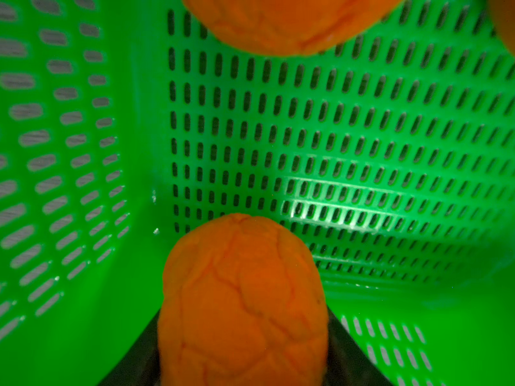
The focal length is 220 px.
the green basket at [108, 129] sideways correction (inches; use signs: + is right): -2
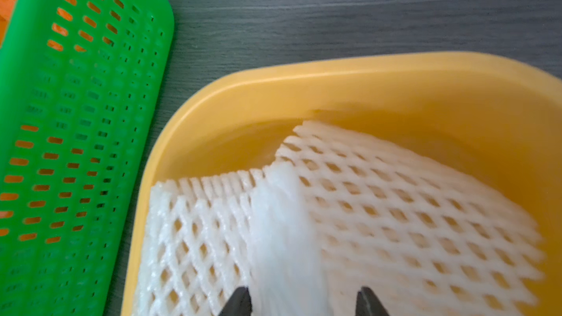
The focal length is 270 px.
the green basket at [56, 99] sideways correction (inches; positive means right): -5
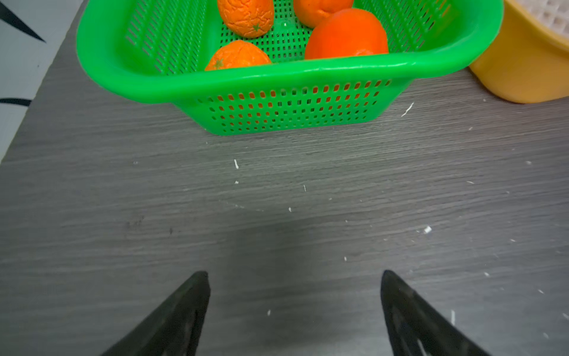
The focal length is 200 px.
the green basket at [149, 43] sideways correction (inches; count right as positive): -4
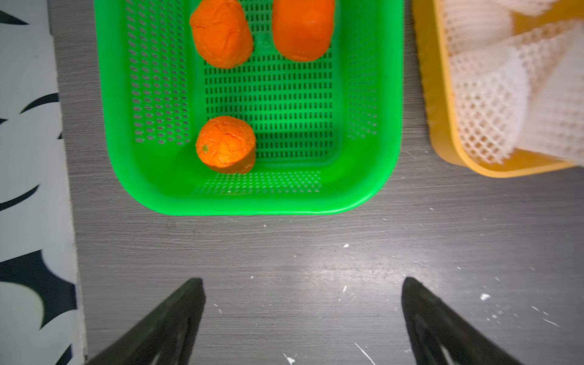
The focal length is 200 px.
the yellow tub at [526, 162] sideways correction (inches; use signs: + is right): 9
